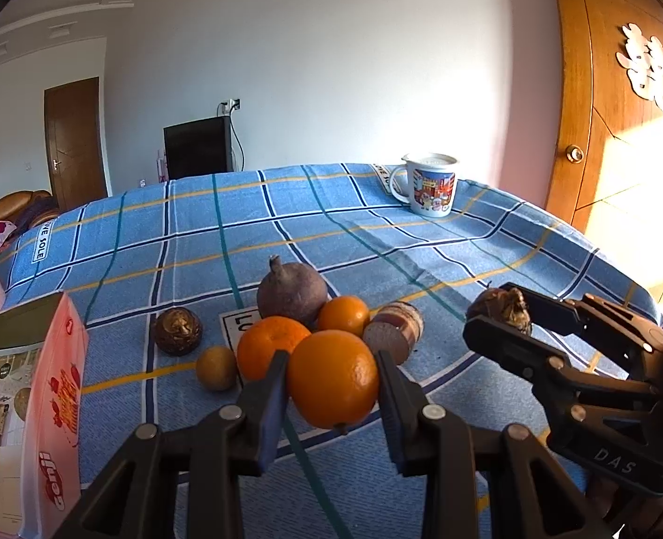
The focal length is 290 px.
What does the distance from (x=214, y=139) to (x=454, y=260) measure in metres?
1.601

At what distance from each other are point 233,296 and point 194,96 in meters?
2.127

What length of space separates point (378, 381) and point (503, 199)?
1.502ft

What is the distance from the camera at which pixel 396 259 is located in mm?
298

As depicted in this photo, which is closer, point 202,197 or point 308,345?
point 308,345

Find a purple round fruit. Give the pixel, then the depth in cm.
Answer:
(291, 293), 18.3 cm

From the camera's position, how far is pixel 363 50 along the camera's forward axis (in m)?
1.021

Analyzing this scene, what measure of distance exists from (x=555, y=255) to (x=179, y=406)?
44.7cm

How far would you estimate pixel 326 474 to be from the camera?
0.363ft

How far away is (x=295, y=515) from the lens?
0.091 m

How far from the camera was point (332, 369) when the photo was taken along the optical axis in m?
0.094

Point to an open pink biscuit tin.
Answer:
(53, 386)

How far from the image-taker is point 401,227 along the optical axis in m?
0.400

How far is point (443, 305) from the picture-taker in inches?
9.04

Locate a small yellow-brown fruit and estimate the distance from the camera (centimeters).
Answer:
[217, 367], 14.6 centimeters

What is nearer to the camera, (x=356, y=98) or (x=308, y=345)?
(x=308, y=345)

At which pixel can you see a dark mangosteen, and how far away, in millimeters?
[177, 330], 171 millimeters

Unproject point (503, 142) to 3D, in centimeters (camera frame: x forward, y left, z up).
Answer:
(90.1, -67.0, 50.9)

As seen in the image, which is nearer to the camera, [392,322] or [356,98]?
[392,322]

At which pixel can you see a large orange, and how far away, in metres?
[332,378], 0.092 metres

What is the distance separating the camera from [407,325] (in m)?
0.170

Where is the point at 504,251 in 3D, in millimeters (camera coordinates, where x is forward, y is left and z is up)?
(344, -237, 28)
